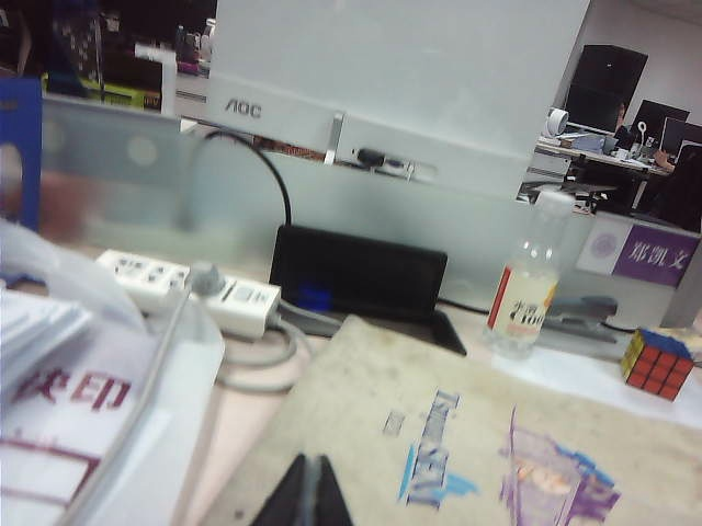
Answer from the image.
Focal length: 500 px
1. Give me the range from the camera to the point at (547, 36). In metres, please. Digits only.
0.739
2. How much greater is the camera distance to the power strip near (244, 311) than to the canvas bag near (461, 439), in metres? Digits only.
0.090
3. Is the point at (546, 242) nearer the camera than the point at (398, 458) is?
No.
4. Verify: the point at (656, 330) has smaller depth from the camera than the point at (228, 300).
No.
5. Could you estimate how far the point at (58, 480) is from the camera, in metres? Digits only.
0.301
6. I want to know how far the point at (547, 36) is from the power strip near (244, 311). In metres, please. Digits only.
0.597
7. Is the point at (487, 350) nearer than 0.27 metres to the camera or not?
No.
